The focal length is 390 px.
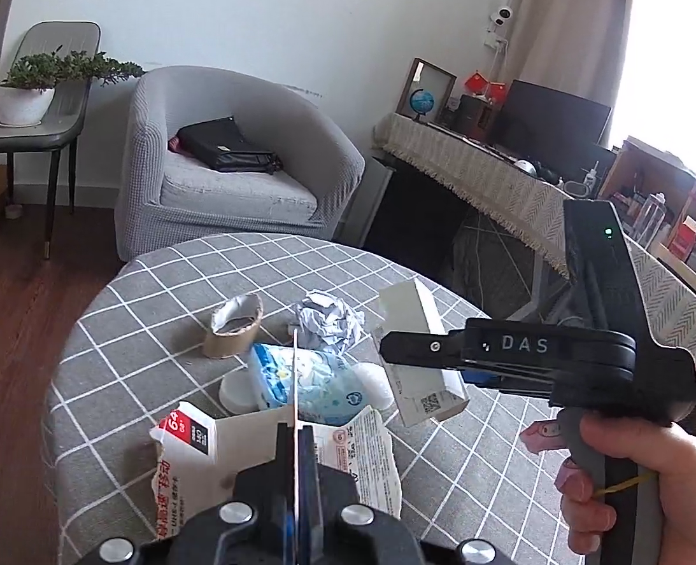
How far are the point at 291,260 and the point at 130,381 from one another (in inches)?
9.45

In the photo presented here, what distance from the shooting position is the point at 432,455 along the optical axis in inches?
9.77

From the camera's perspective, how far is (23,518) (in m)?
0.410

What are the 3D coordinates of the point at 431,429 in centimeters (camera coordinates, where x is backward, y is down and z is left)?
(-27.1, 10.6, -6.4)

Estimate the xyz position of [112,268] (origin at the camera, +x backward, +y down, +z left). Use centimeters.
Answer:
(-112.2, -6.6, 76.6)

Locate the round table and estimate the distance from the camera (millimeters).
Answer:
[145, 323], 253 millimeters

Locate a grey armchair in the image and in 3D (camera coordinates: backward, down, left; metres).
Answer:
(238, 195), at (-1.056, -0.251, 0.301)

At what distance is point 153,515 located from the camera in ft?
0.469

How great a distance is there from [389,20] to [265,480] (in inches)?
73.61

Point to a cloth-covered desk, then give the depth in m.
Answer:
(489, 170), 1.178 m

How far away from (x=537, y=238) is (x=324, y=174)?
0.671 m

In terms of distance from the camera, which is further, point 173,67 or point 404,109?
point 404,109

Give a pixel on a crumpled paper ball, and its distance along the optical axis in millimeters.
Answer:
[330, 320], 284 millimeters

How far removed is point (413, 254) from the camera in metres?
1.849

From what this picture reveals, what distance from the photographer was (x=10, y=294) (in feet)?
2.748

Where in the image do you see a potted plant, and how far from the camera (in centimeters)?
(36,88), 81.5 centimeters

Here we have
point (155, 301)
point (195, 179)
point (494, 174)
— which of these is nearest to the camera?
point (155, 301)

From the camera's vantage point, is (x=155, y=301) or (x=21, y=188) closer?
(x=155, y=301)

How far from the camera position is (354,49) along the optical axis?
1507 millimetres

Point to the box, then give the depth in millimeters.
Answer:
(440,386), 212 millimeters

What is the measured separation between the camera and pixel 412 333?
215mm

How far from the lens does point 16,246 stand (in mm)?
1027

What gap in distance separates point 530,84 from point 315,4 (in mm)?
991
